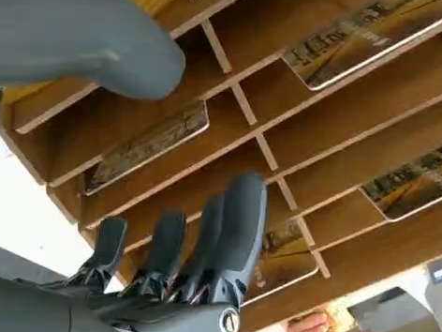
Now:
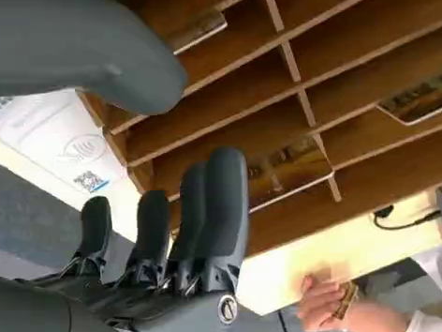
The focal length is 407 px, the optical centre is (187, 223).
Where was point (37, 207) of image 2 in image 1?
hidden
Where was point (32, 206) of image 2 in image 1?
hidden
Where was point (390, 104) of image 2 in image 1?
[372, 189]
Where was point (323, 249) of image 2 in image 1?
hidden
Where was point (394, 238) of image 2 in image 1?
hidden
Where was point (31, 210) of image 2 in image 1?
hidden
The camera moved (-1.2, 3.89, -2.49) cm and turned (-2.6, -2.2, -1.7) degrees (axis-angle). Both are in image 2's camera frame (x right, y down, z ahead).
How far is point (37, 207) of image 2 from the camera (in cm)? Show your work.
In image 1: hidden, so can't triangulate
Estimated depth: about 146.1 cm
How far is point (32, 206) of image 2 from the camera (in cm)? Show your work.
In image 1: hidden, so can't triangulate
Estimated depth: about 144.6 cm
